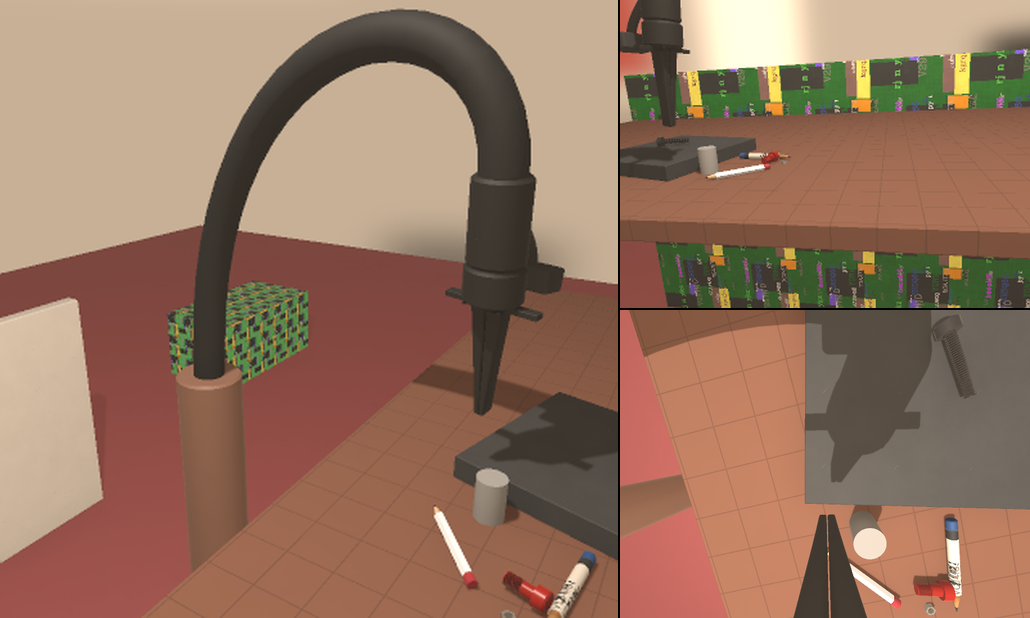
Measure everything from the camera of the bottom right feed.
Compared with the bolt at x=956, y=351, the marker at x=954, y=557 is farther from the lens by 47 millimetres.
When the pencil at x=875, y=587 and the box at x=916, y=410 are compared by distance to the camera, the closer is the box.
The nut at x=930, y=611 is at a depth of 213 millimetres.
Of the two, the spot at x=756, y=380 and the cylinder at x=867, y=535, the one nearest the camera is the cylinder at x=867, y=535.
